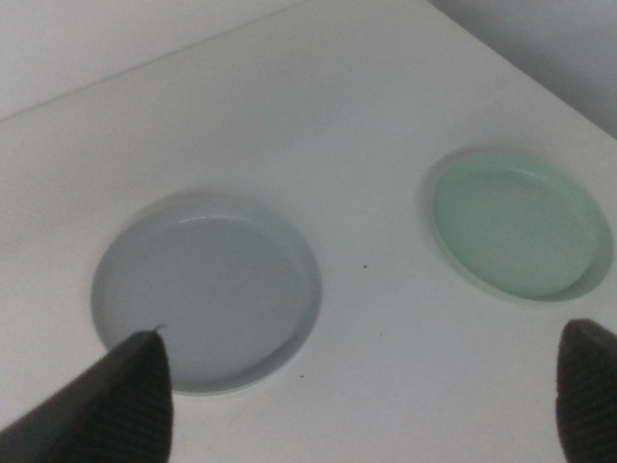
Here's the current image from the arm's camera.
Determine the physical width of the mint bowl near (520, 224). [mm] roughly 197 mm
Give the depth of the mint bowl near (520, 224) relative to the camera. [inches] I'd say 25.5 in.
